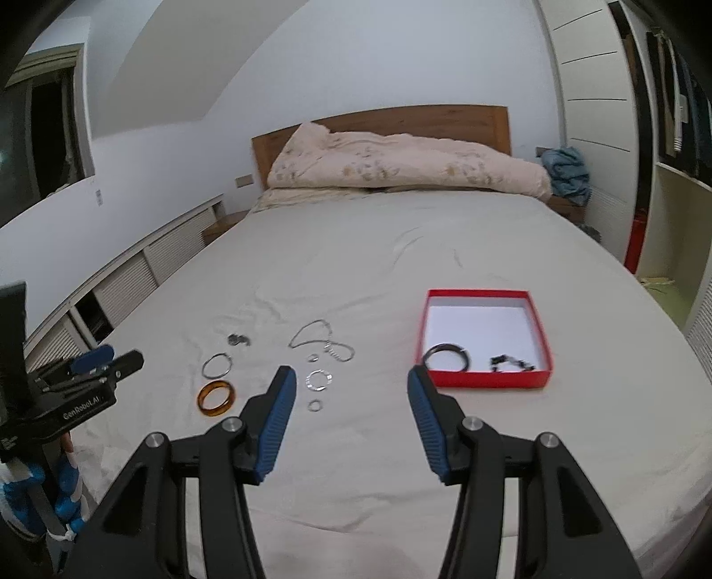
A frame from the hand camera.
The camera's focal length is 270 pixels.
the shallow red box at 491,330 to the spot at pixel 521,243 straight line - 43.1 cm
depth of the shallow red box at 491,330 - 42.9 cm
estimated 3D distance, the wooden headboard at 401,116 to the spot at pixel 459,267 - 138.5 cm
the spot at pixel 521,243/the wooden headboard at 401,116 closer to camera - the spot at pixel 521,243
depth to the rumpled pink duvet at 401,168 - 127.6 cm
camera depth of the beige bed sheet at 371,460 - 29.1 cm
the beige bed sheet at 371,460 / the rumpled pink duvet at 401,168 distance - 133.5 cm
